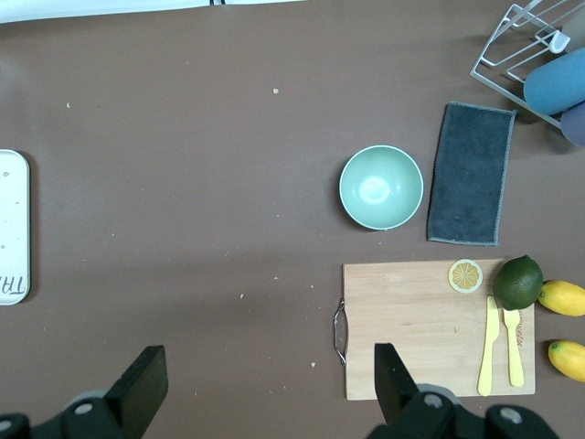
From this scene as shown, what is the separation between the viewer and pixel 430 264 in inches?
23.50

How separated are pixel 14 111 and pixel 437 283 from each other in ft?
2.54

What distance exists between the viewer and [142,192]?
1.969 feet

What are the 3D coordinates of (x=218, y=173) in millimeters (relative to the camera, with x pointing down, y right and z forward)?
(-81, -130, 600)

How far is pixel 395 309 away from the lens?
597 mm

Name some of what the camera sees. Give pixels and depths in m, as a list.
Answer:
- wooden cutting board (430, 329): 0.597 m

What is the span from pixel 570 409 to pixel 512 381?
0.12 m

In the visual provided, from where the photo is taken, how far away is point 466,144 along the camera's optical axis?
0.59 metres

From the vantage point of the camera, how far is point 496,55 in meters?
0.59

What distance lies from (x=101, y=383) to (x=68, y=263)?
216 millimetres

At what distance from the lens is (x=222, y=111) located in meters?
0.60

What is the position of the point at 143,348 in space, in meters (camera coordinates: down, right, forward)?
(0.221, -0.262, 0.607)

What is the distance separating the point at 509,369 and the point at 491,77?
50.0 cm

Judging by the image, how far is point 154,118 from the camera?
0.60m

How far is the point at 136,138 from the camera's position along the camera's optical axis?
1.960 feet
